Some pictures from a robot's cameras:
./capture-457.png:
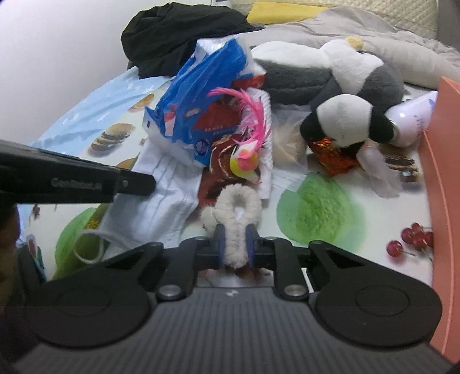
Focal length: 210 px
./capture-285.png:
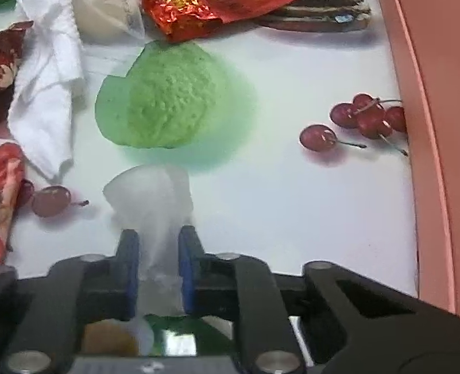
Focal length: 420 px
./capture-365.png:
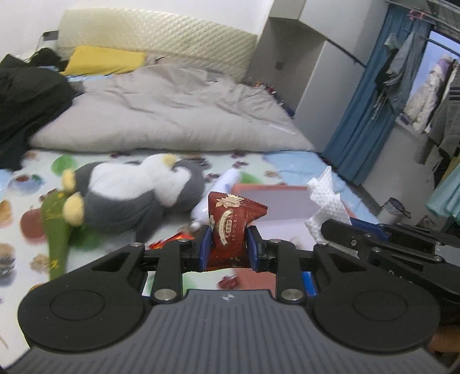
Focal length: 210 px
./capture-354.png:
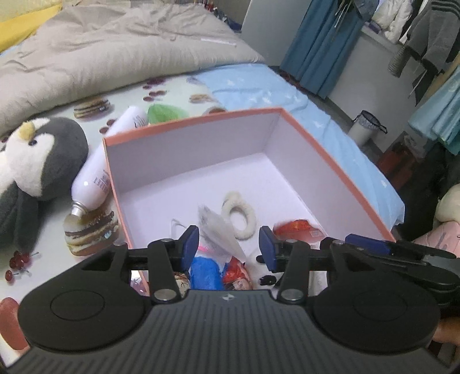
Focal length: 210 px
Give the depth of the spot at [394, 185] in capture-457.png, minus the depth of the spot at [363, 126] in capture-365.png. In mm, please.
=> -1810mm
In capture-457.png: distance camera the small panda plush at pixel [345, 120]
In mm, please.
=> 171mm
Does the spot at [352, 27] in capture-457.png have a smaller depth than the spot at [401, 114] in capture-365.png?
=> Yes
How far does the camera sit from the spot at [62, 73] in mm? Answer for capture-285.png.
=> 211mm
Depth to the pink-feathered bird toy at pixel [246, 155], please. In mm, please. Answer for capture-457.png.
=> 181mm
